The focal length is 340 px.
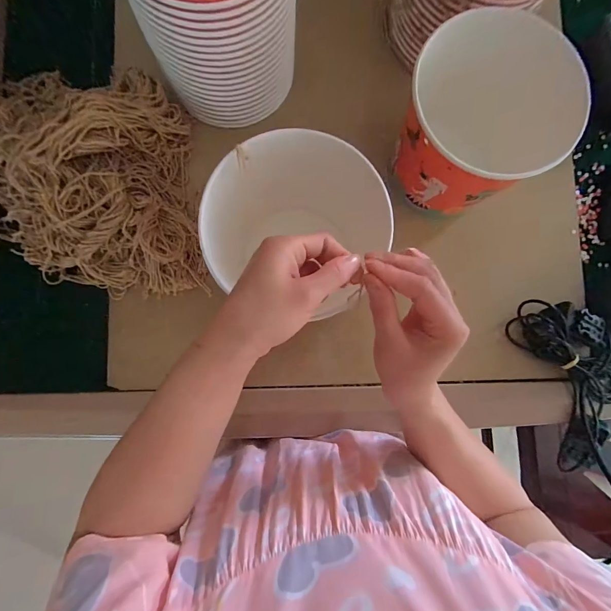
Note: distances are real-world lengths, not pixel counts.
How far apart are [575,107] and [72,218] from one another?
19.86 inches

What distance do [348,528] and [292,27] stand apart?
0.503m

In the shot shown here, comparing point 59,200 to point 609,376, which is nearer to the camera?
point 59,200

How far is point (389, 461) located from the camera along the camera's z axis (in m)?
0.318

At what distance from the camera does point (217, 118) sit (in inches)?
17.43

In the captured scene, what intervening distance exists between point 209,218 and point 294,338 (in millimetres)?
178

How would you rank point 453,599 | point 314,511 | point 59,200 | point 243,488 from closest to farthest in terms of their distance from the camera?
point 453,599
point 314,511
point 243,488
point 59,200

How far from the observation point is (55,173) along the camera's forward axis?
34.5 centimetres

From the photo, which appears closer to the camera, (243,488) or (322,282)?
(322,282)

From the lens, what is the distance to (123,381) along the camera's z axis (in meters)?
0.389

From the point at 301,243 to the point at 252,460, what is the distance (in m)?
0.257

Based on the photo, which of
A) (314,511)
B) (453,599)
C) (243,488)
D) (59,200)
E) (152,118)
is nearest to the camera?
(453,599)

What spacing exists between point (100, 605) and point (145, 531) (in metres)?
0.073

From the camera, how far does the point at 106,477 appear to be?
260 millimetres

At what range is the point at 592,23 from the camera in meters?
0.527

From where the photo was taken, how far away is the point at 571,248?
452 mm

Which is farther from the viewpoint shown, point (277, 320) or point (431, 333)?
point (431, 333)

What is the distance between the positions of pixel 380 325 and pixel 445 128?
0.246 meters

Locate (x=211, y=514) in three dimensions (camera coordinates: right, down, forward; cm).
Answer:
(-8.3, 18.6, 29.0)

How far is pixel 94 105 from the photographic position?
0.361 m

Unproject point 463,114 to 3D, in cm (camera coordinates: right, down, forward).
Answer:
(16.4, -19.7, 36.6)

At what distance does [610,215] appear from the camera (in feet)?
1.500

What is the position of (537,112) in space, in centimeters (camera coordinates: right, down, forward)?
(23.0, -19.0, 35.0)
